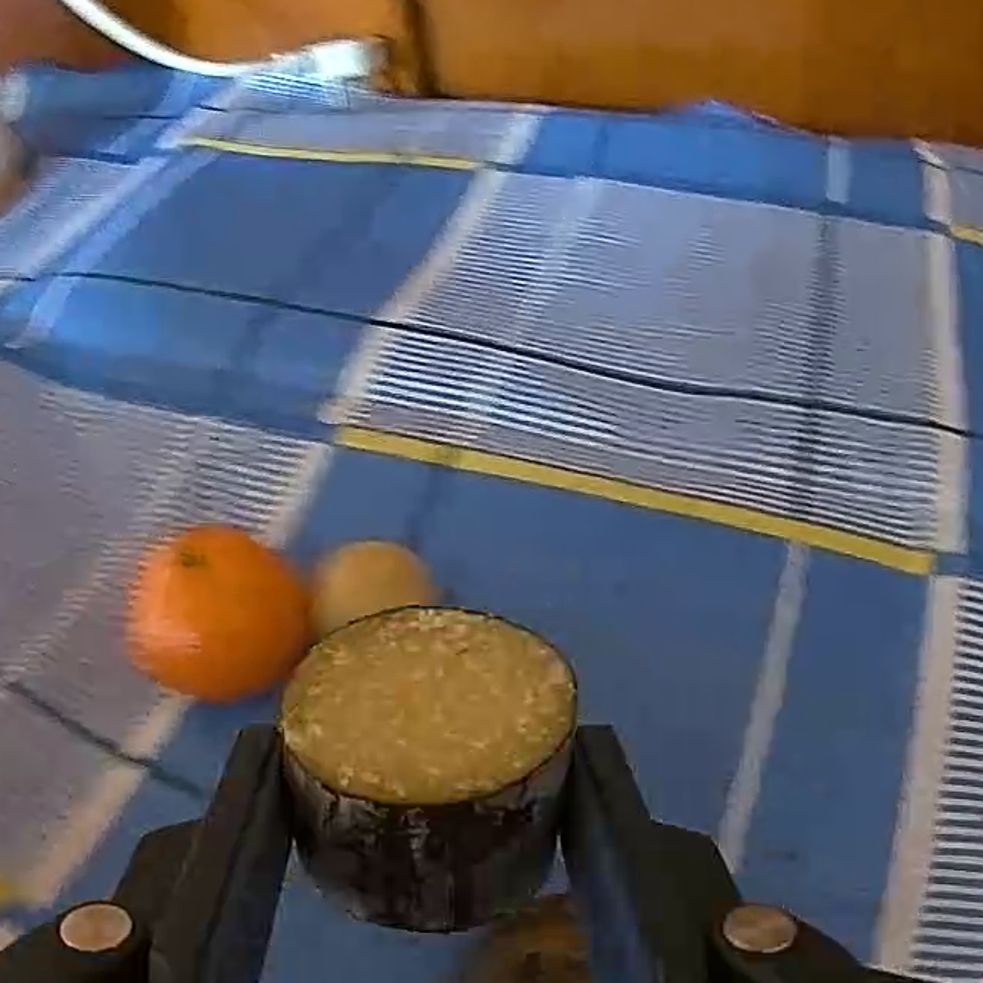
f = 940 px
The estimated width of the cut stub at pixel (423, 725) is 0.032 meters.
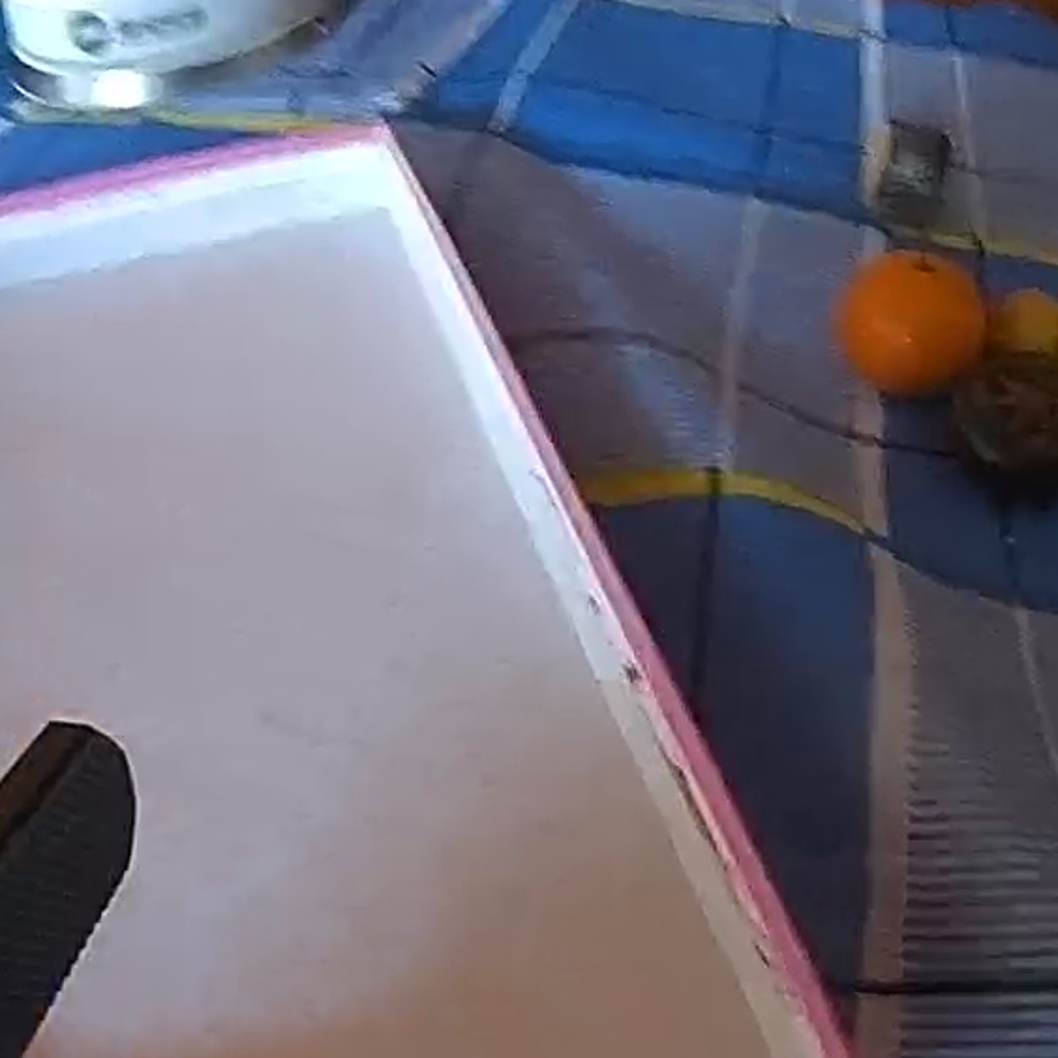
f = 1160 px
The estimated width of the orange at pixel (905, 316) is 0.039 meters.
